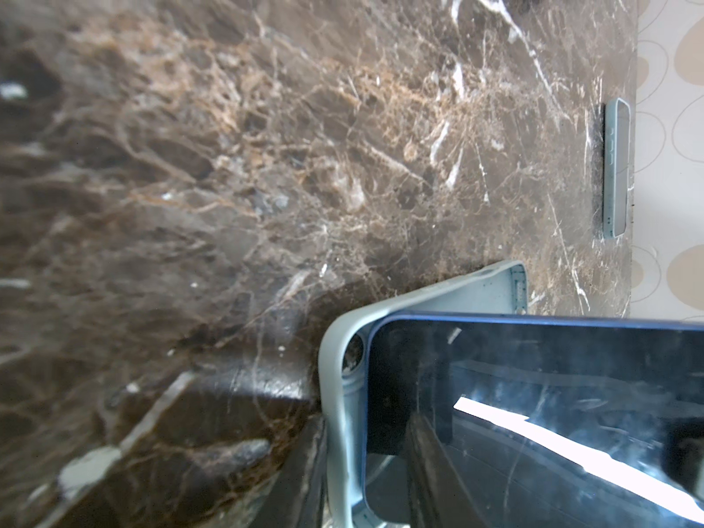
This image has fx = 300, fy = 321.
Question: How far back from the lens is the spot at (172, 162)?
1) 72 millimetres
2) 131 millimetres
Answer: 1)

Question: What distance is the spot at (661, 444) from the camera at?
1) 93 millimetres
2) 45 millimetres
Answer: 1)

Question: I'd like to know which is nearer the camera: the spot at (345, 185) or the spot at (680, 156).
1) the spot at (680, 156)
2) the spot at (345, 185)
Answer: 2)

